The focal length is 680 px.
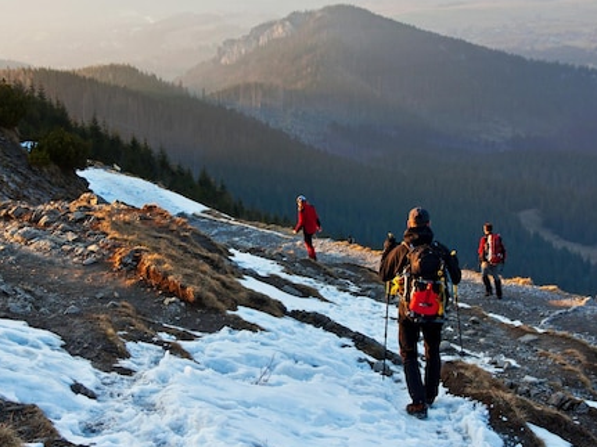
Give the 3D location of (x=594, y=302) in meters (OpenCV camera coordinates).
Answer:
(10.88, 2.90, 24.79)

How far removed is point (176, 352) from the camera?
10.7 meters

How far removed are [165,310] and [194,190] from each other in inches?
2554

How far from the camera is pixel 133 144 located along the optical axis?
80.0 meters

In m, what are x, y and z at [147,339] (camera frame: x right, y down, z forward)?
(-2.41, 1.86, 10.99)

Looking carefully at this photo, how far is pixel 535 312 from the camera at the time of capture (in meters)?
23.0

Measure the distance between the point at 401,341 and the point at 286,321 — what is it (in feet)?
14.3

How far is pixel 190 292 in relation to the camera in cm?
1348

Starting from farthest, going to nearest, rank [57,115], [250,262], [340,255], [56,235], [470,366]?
[57,115], [340,255], [250,262], [56,235], [470,366]

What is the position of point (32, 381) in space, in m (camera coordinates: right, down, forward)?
(-3.19, 1.90, 8.28)

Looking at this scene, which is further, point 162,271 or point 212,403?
point 162,271

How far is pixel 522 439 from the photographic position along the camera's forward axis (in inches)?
389

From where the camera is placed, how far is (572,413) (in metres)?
12.2

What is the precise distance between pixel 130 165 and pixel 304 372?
64.4 m

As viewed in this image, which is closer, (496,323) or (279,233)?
(496,323)

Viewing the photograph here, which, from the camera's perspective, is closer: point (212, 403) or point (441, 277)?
point (212, 403)

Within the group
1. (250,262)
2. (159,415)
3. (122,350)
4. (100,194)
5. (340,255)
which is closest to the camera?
(159,415)

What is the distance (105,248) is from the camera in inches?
621

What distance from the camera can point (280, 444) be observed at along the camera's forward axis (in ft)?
26.4

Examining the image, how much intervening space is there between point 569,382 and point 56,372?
1046 centimetres

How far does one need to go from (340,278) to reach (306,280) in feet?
6.99

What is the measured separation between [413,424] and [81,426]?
5.01 metres

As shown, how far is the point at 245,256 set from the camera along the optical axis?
76.2 ft
